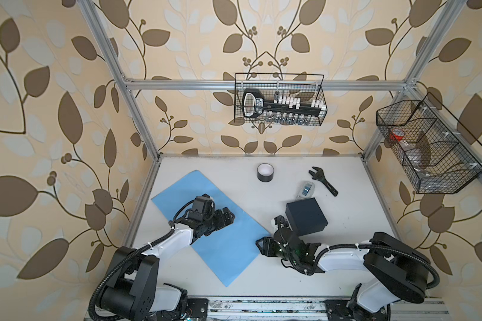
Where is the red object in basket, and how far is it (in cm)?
(397, 135), 89.7 cm
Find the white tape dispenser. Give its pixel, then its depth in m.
(306, 190), 1.021 m
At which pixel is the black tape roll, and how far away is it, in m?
(265, 171), 1.145 m
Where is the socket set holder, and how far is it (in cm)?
(283, 110), 85.8 cm
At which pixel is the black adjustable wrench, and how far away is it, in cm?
(319, 175), 112.7 cm
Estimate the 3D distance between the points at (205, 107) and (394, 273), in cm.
93.1
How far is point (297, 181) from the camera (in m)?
1.11
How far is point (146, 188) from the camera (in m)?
1.15
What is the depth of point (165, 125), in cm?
111.2
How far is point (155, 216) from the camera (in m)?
1.01
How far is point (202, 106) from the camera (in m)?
1.02
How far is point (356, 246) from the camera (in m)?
0.52
